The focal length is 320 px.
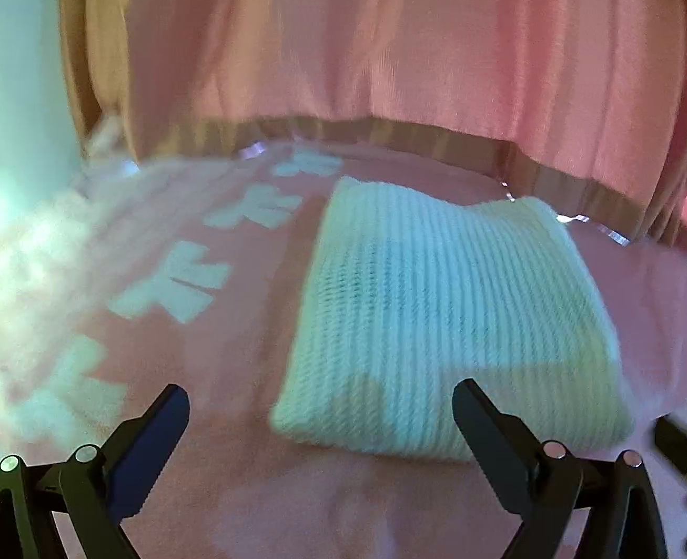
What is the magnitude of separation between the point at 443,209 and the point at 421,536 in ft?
0.778

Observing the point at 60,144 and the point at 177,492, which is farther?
the point at 60,144

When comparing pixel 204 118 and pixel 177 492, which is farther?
pixel 204 118

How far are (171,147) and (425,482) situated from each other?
0.561 metres

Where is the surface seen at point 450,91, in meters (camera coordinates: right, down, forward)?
(0.160, -0.272, 0.396)

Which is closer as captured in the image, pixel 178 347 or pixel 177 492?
pixel 177 492

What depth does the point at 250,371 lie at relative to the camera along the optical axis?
0.209m

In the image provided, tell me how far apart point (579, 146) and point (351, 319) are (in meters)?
0.430

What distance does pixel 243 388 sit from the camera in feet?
0.649

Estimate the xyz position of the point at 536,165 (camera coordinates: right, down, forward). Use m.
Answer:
(0.278, -0.162, 0.383)

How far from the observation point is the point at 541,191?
1.324 feet

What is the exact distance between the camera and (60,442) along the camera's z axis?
5.45 inches

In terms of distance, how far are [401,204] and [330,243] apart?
0.072 m

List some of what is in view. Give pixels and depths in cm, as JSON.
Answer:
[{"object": "pink blanket", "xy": [224, 484], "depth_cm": 14.8}, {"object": "folded white knit garment", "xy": [446, 315], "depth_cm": 18.0}]

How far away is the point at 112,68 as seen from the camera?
338 mm

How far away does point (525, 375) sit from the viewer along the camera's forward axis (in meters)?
0.156

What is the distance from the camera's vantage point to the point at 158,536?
0.376 feet

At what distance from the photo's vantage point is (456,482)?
0.516 feet
